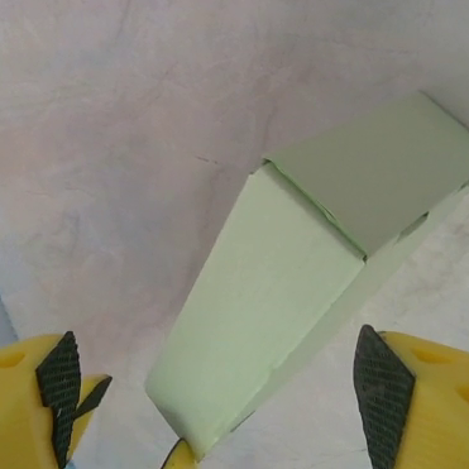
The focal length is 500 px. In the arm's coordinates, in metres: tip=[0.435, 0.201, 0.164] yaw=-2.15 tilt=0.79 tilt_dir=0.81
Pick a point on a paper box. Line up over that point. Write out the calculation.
Paper box: at (278, 297)
Going straight down, the gripper lands at: (365, 254)
Offset right in the picture: about -0.023 m
Offset up in the picture: about -0.023 m
Picture right, in the arm's axes = (cos(yaw), sin(yaw)) = (cos(-2.15), sin(-2.15)) = (-0.547, -0.837)
Picture up, in the arm's axes = (-sin(yaw), cos(yaw)) = (0.837, -0.547)
Move = offset right * picture right + offset up * picture up = -0.023 * (-0.547, -0.837) + (-0.023) * (0.837, -0.547) = (-0.007, 0.032) m
Target = tip + move = (0.435, 0.201) + (-0.007, 0.032) = (0.428, 0.233) m
Length of the move = sqrt((-0.007)^2 + 0.032^2) = 0.033 m
Already lined up (within 0.02 m)? 0.033 >= 0.02, so no
